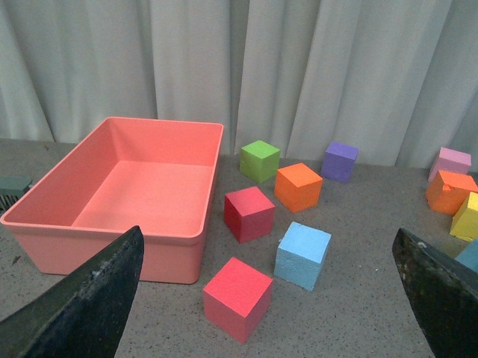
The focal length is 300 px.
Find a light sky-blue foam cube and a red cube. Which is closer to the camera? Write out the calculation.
Light sky-blue foam cube: pixel (302, 247), depth ≈ 39.6 cm
Red cube: pixel (249, 210), depth ≈ 45.7 cm
Depths: 39.6 < 45.7
Closer to the camera: light sky-blue foam cube
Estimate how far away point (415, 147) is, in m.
0.704
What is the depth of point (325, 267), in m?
0.447
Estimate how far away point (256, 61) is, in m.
0.590
